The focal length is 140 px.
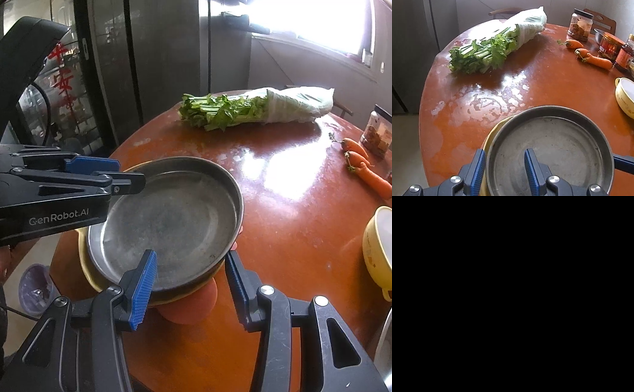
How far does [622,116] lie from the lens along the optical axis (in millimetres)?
241

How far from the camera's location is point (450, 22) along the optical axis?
90.7 centimetres

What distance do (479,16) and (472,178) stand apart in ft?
4.51

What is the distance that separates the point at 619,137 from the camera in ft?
0.67

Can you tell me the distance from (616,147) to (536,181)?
20.9cm

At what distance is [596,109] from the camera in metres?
0.24

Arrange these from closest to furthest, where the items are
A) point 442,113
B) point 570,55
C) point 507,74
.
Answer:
point 442,113
point 507,74
point 570,55

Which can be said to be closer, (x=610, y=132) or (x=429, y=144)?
(x=429, y=144)

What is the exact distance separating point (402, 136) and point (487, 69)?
1.15 meters

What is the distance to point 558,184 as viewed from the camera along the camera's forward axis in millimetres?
68

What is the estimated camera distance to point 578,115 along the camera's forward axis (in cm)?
14.9

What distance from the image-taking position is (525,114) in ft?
0.51

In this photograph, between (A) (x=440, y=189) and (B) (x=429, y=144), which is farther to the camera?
(B) (x=429, y=144)

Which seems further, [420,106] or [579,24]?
[579,24]

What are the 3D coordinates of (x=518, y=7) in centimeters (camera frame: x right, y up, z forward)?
(6.1, 86.9, 113.2)

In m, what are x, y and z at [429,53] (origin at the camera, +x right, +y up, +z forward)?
(-0.481, 0.279, 0.690)

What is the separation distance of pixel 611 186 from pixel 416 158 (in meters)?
1.15

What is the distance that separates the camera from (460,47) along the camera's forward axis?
266 millimetres

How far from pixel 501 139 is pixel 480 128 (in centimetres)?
6.6

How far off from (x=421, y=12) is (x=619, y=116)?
884mm

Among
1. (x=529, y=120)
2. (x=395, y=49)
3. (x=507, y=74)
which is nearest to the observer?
(x=529, y=120)

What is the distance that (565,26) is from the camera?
1.29m

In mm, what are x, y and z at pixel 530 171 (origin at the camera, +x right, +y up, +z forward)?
(13, -52, 90)
